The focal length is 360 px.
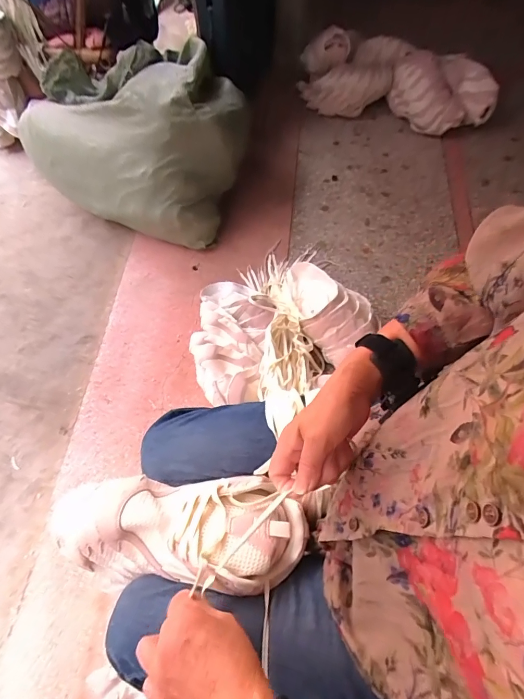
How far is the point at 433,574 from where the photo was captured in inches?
10.09

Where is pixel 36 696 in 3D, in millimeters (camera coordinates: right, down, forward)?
(-437, 672, 705)

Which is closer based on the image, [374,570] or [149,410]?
[374,570]

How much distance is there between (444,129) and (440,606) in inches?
66.60

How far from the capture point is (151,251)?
1206 millimetres

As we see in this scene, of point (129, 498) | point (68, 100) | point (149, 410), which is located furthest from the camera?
point (68, 100)

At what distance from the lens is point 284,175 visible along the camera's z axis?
4.303 ft

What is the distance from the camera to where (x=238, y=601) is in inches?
14.99

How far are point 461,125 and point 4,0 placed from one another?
1.652 metres

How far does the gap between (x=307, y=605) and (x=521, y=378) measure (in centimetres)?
31.9

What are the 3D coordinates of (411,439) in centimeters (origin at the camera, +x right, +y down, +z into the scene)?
(12.1, 7.3, 29.5)

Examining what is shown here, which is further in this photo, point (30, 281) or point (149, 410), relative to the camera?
point (30, 281)

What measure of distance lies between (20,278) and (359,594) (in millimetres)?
1298

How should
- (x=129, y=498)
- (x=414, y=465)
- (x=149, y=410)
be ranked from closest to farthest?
(x=414, y=465)
(x=129, y=498)
(x=149, y=410)

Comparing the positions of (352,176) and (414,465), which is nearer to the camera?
(414,465)

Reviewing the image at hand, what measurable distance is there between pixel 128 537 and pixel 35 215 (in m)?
1.311

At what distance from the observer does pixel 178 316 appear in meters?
1.074

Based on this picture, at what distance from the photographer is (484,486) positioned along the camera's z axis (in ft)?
0.684

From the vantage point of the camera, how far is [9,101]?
1315mm

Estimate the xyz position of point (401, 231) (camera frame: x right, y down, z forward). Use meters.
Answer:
(0.463, -0.394, 1.212)

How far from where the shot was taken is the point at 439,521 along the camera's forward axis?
10.16 inches

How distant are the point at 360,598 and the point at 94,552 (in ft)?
1.013

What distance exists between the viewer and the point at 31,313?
1.133 m
